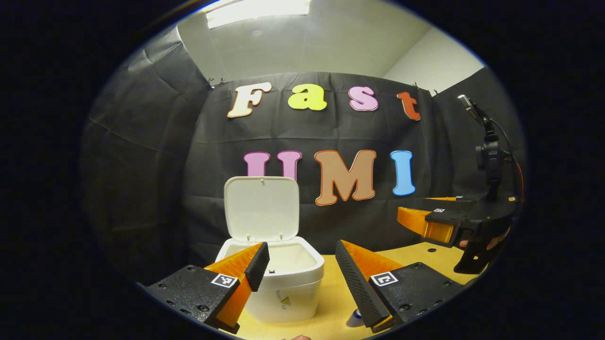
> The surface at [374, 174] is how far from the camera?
Approximately 716 mm.
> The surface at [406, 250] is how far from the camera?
Approximately 539 mm.
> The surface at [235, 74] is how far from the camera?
Approximately 1546 mm.
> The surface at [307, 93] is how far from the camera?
Approximately 797 mm.
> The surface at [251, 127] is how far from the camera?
Approximately 792 mm.
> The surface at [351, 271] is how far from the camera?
Approximately 83 mm.
